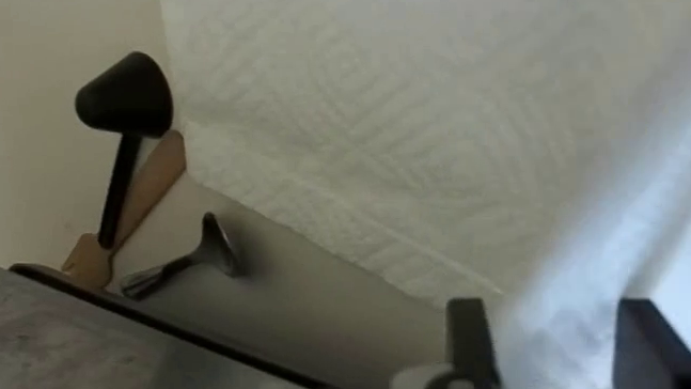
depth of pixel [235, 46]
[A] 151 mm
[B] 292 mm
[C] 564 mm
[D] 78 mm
B
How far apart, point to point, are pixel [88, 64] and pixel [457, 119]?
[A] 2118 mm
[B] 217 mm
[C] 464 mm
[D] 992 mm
B
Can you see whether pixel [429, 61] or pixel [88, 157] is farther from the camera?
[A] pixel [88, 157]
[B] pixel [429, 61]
A
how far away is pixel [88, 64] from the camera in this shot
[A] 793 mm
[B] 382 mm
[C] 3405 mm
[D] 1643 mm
B
